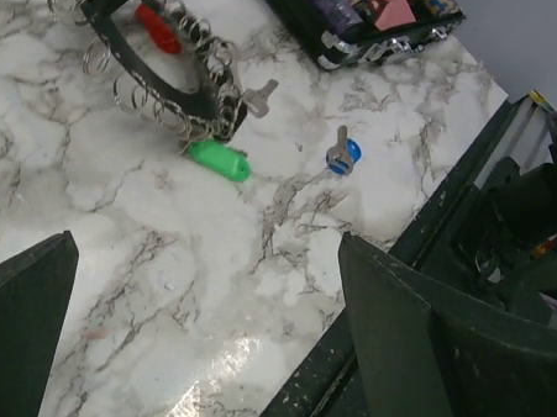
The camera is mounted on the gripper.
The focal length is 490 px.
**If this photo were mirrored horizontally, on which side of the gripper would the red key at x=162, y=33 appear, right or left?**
Right

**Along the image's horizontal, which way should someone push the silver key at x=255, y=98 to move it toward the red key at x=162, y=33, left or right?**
Left

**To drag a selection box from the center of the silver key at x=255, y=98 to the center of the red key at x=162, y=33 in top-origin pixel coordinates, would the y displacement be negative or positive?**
Negative

